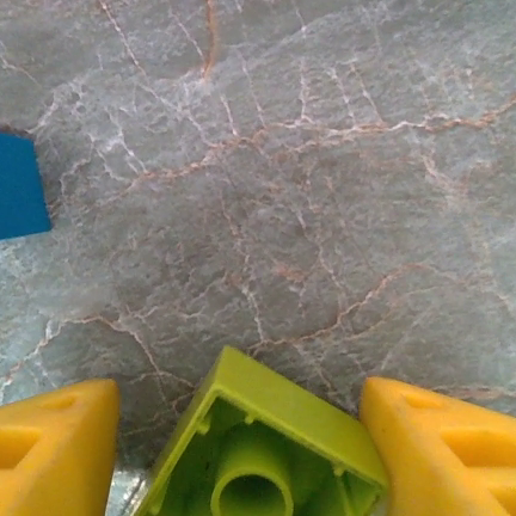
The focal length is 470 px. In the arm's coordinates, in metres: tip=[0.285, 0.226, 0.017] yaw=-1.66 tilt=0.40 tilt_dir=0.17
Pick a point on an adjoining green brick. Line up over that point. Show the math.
Adjoining green brick: at (259, 447)
Spot straight below the gripper: (240, 401)
Gap right in the picture ~ 0.005 m
Gap up in the picture ~ -0.002 m
Picture right, in the arm's axes = (cos(yaw), sin(yaw)) = (cos(-1.66), sin(-1.66)) = (-0.089, -0.996)
Picture up, in the arm's axes = (-sin(yaw), cos(yaw)) = (0.996, -0.089)
Move = gap right * picture right + gap up * picture up = 0.005 * (-0.089, -0.996) + (-0.002) * (0.996, -0.089) = (-0.002, -0.005) m
New position = tip + move = (0.285, 0.226) + (-0.002, -0.005) = (0.283, 0.221) m
Length of the move = sqrt((-0.002)**2 + (-0.005)**2) = 0.005 m
Lined up before the move (within 0.02 m)? 0.005 < 0.02, so yes
